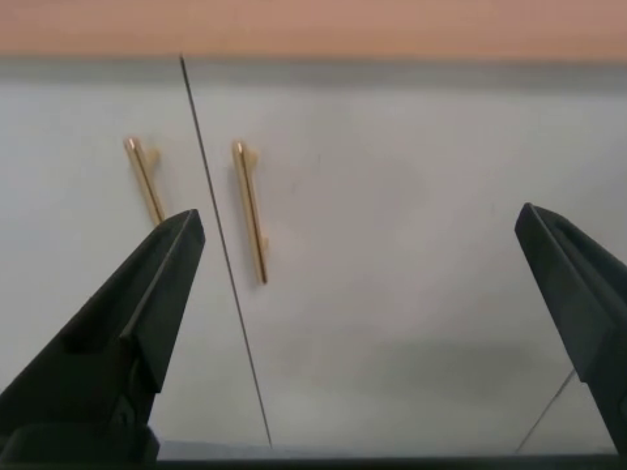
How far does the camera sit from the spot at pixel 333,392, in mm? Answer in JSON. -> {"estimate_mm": 605}
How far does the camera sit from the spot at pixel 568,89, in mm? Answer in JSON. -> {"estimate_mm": 279}
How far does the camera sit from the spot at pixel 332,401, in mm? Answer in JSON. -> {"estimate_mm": 629}
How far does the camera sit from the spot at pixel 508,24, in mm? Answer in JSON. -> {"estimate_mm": 267}
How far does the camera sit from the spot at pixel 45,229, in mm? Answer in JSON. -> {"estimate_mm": 414}
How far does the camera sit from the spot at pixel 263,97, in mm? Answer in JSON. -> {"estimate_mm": 302}
